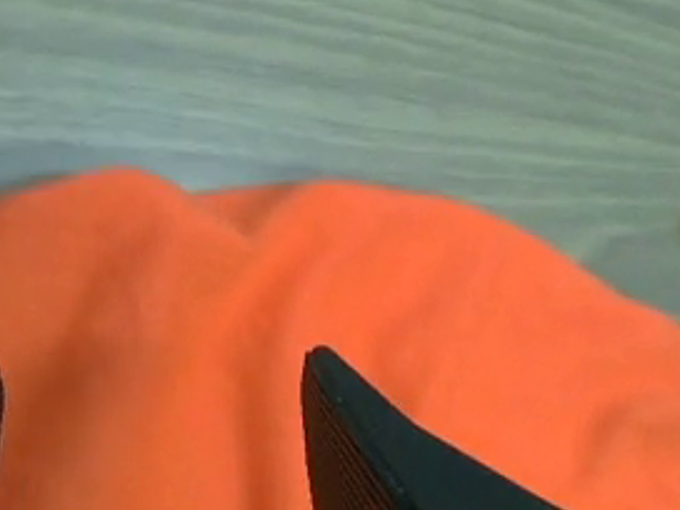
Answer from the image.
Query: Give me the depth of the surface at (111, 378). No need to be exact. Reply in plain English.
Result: The surface at (111, 378) appears at a camera distance of 22 cm.
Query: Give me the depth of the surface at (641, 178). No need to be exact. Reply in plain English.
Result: The surface at (641, 178) appears at a camera distance of 37 cm.
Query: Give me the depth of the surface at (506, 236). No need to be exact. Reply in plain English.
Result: The surface at (506, 236) appears at a camera distance of 32 cm.
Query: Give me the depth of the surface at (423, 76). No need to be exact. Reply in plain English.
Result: The surface at (423, 76) appears at a camera distance of 30 cm.
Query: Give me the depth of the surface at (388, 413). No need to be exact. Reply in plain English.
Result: The surface at (388, 413) appears at a camera distance of 12 cm.
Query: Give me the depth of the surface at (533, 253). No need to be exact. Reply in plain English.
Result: The surface at (533, 253) appears at a camera distance of 33 cm.
